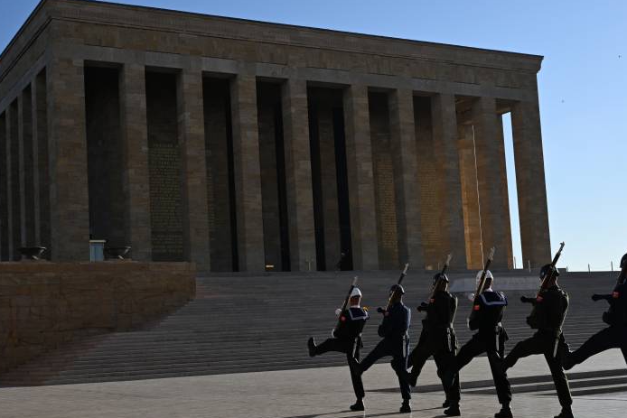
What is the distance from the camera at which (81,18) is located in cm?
3434

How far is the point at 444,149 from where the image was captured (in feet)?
136

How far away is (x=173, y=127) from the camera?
40.7 meters

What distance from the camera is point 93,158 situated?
132 ft

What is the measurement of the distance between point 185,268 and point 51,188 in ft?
33.2

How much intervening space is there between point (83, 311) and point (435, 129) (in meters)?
22.6

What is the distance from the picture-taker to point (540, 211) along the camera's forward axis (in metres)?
42.9

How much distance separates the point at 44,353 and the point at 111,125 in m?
17.8

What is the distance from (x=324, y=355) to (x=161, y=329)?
174 inches

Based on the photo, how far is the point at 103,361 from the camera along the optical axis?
20231 millimetres

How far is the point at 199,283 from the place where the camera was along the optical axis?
2794cm

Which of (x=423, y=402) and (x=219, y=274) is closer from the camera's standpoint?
(x=423, y=402)

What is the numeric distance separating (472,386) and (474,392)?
0.39 meters

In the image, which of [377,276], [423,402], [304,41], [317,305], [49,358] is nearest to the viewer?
[423,402]

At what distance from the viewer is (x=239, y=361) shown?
20800mm

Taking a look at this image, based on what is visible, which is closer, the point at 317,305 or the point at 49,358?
the point at 49,358

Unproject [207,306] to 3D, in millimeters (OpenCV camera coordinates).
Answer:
(-3104, 2851, 25411)

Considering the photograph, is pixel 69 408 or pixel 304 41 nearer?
pixel 69 408

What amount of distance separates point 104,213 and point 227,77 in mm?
8258

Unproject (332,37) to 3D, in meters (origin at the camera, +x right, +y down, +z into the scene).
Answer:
(0.82, -7.62, 39.16)

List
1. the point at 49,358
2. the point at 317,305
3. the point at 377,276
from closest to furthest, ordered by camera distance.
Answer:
the point at 49,358, the point at 317,305, the point at 377,276

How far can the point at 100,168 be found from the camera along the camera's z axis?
39641 mm

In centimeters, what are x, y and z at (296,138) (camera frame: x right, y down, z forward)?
(-72, -303, 3772)
